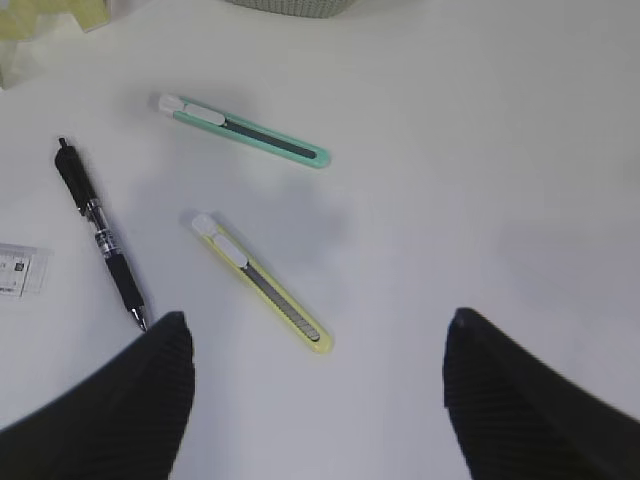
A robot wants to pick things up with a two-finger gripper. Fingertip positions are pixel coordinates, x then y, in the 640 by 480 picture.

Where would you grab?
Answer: [[236, 156], [254, 111]]

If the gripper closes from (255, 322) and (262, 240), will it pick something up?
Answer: No

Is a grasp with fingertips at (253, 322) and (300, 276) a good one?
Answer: Yes

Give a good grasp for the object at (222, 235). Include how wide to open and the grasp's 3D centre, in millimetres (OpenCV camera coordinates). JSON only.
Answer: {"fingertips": [[242, 302], [281, 264]], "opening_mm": 37, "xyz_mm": [-42, 43, 340]}

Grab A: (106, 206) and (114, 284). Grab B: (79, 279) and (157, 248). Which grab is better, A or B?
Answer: B

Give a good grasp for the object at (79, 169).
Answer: [[78, 240], [126, 218]]

